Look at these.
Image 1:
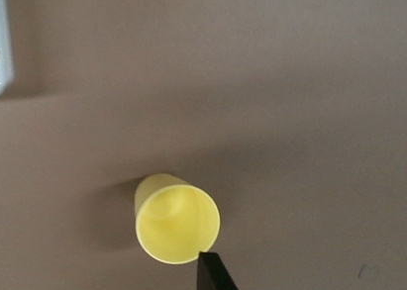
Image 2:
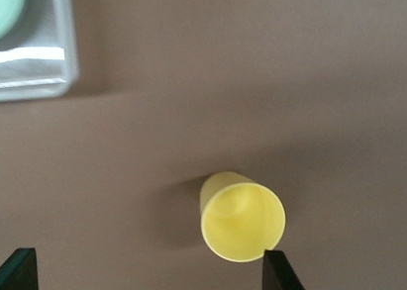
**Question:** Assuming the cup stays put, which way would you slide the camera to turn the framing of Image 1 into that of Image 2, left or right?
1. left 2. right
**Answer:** 1.

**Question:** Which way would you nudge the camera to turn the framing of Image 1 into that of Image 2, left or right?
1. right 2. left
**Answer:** 2.

